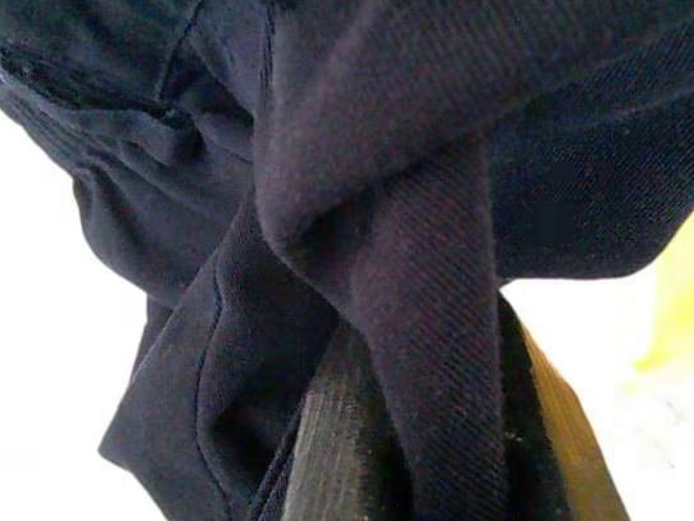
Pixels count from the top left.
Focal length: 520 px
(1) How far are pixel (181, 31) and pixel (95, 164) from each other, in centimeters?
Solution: 7.3 centimeters.
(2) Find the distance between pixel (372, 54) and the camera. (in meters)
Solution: 0.055 meters.
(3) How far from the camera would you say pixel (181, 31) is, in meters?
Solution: 0.117 meters.
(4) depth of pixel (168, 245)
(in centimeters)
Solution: 17.0 centimeters.
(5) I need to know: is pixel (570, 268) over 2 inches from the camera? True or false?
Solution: True.
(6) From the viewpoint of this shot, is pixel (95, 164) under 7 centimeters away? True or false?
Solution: False.
